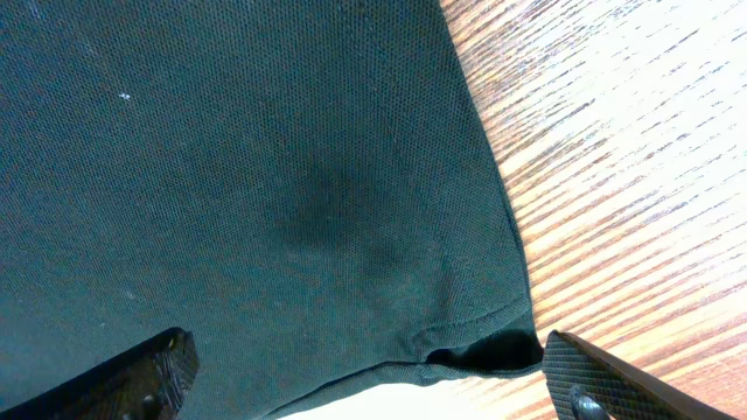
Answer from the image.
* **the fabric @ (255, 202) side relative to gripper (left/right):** left
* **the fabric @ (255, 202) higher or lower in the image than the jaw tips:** higher
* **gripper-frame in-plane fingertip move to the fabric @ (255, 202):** 3.4 centimetres left, then 2.6 centimetres up
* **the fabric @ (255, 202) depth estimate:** 11.2 centimetres
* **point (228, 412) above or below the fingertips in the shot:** below
